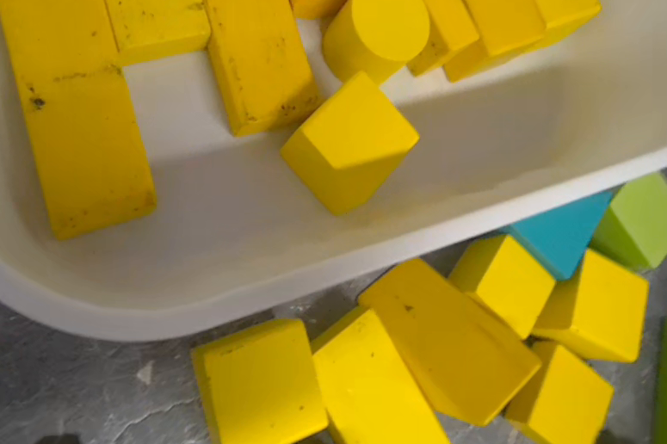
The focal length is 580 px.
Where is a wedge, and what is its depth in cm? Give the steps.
Location: (448, 341)
Endpoints: (411, 373), (480, 305)
Apparent span = sqrt((480 - 411)^2 + (373 - 305)^2) = 97 px
Real span ≈ 3.1 cm
Distance = focal length * real span / apparent span = 580 * 3.1 / 97 = 18.5 cm
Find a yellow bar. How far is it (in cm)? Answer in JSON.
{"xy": [385, 430], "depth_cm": 18.2}
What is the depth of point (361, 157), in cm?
18.0
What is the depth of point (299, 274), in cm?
13.2
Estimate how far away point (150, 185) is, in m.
0.17
